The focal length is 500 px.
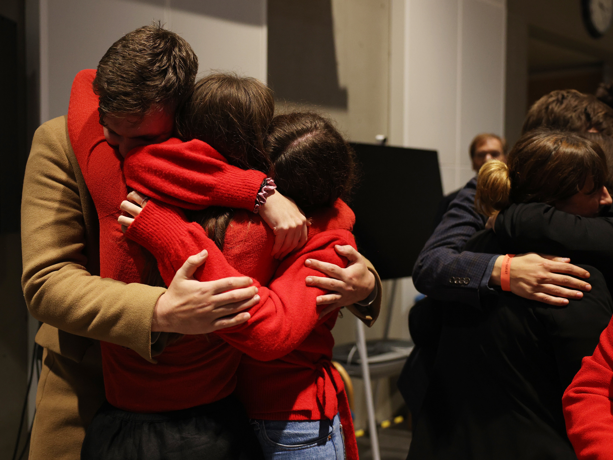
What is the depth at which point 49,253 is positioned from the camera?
3.36 feet

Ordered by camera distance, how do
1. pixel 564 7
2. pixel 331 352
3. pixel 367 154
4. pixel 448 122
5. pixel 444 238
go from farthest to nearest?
pixel 564 7 > pixel 448 122 > pixel 367 154 > pixel 444 238 > pixel 331 352

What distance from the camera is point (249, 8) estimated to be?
2.33 meters

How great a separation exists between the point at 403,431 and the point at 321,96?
7.60 feet

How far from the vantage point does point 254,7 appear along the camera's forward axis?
7.71 feet

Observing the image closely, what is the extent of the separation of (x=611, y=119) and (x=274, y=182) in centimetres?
117

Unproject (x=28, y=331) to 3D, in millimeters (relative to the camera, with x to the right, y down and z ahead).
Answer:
(-1081, 397, 1969)

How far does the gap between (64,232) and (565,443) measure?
1234 mm

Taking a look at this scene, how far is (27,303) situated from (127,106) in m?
0.46

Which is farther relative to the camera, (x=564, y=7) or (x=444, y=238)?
(x=564, y=7)

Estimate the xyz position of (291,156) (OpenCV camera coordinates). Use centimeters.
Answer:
(-3, -16, 106)

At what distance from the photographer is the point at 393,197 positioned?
2.64 metres

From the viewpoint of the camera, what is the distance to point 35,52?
189 cm

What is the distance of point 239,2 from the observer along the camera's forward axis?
7.54 ft

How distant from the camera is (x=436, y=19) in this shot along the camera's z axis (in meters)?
3.48

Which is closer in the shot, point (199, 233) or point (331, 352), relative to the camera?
point (199, 233)

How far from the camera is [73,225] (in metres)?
1.08

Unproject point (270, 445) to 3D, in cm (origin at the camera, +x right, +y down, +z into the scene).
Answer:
(-8, 46, 107)

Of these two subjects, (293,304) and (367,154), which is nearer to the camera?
(293,304)

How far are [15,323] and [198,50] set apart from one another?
1324mm

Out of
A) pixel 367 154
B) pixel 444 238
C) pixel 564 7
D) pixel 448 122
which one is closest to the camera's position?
pixel 444 238

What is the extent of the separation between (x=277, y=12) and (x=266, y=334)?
7.99 ft

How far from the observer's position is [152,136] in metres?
1.03
